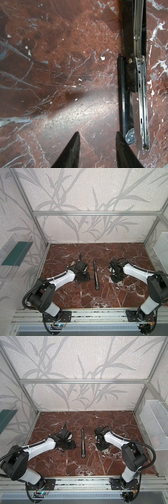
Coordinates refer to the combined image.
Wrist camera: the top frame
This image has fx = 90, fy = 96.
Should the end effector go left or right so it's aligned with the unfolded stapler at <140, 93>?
right

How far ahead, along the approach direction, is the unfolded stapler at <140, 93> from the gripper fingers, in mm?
52mm

